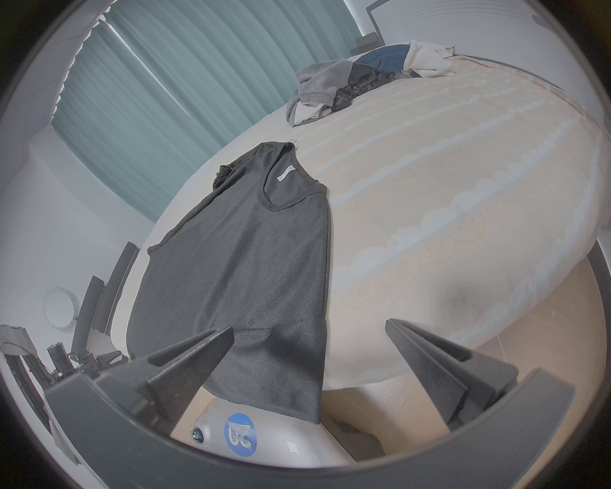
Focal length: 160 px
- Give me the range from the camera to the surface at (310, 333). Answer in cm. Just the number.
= 10
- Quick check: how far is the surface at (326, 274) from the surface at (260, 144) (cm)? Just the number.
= 40
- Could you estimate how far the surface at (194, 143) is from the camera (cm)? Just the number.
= 135
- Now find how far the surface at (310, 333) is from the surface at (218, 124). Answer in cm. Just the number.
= 187
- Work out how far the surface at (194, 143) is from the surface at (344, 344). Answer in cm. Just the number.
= 205
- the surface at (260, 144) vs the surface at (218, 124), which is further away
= surface at (218, 124)
